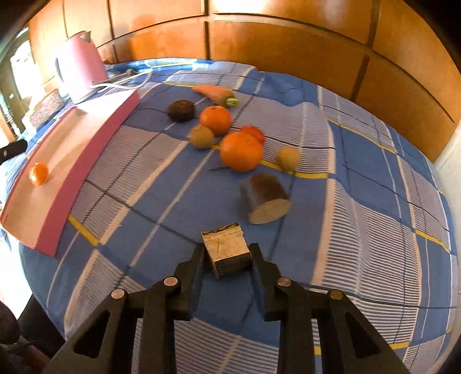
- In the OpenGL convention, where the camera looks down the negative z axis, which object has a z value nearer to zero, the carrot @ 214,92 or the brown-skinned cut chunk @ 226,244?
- the brown-skinned cut chunk
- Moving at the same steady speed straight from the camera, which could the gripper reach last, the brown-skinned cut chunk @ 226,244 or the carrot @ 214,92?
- the carrot
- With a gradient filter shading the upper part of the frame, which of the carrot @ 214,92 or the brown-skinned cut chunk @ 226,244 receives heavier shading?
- the carrot
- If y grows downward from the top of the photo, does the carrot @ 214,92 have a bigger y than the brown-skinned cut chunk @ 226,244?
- no
